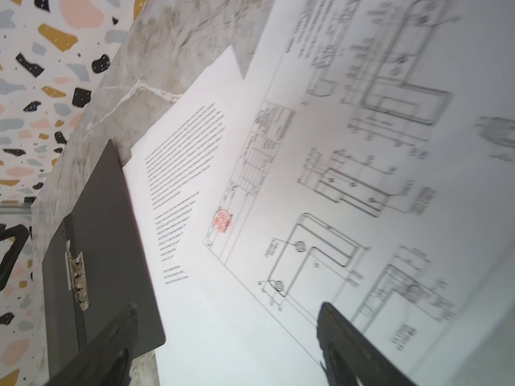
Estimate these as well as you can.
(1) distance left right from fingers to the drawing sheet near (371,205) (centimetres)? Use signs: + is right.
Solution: 9.3
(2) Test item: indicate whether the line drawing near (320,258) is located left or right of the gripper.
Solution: right
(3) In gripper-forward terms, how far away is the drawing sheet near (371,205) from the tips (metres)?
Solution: 0.057
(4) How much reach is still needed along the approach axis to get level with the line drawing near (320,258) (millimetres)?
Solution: 56
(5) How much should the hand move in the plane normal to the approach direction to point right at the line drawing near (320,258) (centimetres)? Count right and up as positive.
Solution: 6.7, -2.3
